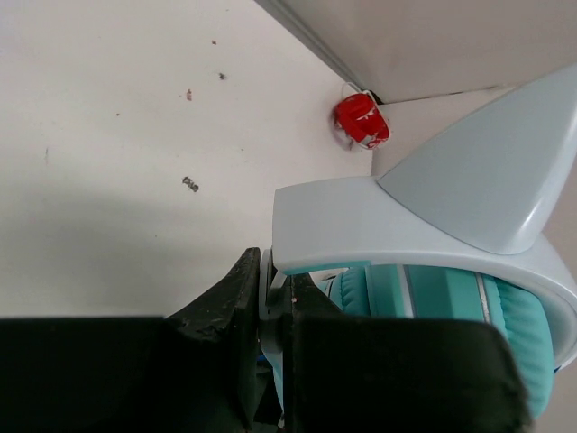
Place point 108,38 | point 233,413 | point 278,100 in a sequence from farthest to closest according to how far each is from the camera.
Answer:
point 278,100 → point 108,38 → point 233,413

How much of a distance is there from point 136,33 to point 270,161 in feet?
0.912

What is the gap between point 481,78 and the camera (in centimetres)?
76.7

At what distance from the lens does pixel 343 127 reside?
2.402 feet

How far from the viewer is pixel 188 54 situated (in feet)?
1.541

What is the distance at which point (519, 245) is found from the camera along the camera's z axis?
0.300ft

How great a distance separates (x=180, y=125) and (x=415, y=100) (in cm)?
66.7

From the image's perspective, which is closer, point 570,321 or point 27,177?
point 570,321

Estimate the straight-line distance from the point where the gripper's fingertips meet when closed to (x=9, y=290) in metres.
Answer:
0.317

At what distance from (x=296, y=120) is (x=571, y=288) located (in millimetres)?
605

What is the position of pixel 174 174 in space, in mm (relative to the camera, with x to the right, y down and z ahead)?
(-150, -59, 464)

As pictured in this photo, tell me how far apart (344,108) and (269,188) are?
0.258 meters

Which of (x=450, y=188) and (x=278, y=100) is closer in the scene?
(x=450, y=188)

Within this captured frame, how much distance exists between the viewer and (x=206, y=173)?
19.92 inches

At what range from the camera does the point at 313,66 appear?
69.6cm

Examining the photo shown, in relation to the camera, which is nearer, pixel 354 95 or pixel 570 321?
pixel 570 321

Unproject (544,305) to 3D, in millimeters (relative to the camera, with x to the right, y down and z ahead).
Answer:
(76, 25, 104)

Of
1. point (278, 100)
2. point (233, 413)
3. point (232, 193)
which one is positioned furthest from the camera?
point (278, 100)

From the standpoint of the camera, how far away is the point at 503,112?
8.6 centimetres

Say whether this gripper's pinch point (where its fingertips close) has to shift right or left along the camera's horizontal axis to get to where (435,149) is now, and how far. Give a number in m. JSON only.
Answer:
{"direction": "right", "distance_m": 0.045}

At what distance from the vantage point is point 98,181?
1.273 ft

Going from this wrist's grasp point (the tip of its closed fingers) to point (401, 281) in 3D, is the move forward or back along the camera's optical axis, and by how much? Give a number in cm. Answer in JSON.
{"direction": "back", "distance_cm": 2.9}

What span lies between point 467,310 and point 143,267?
1.333ft

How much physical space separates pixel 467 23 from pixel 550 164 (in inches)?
26.04

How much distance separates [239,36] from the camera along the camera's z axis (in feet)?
1.768

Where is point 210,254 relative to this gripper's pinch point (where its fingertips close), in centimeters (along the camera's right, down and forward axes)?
(-10.8, 3.5, 37.0)

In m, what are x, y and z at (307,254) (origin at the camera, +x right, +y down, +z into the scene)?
(0.005, 0.009, 0.094)
